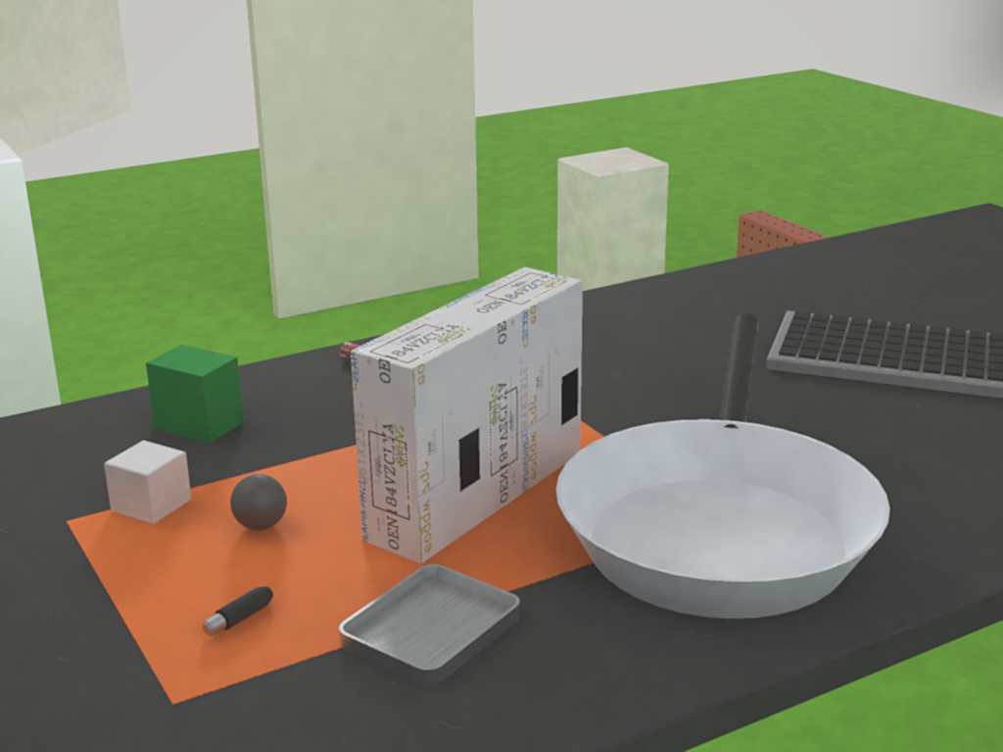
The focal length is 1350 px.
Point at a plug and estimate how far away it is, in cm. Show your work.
Position in the image: (238, 610)
Opposite edges: (203, 631), (271, 590)
Apparent span = √((271 - 203)² + (631 - 590)²) = 79 px
Physical span ≈ 5.5 cm
Distance = focal length · physical span / apparent span = 1350 · 5.5 / 79 = 94.0 cm
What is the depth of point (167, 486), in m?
1.05
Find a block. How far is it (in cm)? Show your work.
Position in the image: (195, 393)
Opposite edges: (190, 347), (199, 439)
Apparent span = √((199 - 190)² + (439 - 347)²) = 92 px
Physical span ≈ 8.4 cm
Distance = focal length · physical span / apparent span = 1350 · 8.4 / 92 = 123.3 cm
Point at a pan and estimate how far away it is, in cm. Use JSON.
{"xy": [722, 507], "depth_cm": 105.1}
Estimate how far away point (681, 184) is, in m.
5.16
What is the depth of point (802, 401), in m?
1.23
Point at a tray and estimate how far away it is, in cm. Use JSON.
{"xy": [429, 624], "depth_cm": 91.5}
